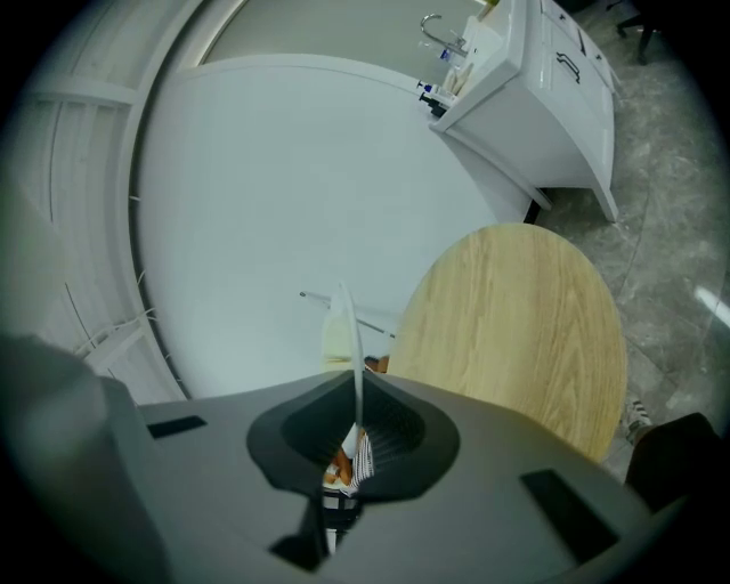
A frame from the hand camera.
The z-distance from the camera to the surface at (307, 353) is 1.124 m.
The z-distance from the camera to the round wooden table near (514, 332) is 0.186 m.
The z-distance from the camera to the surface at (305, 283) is 0.906 m.
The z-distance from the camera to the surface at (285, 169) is 0.664 m.
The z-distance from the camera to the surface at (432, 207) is 0.738 m.
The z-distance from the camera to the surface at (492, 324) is 0.232 m.
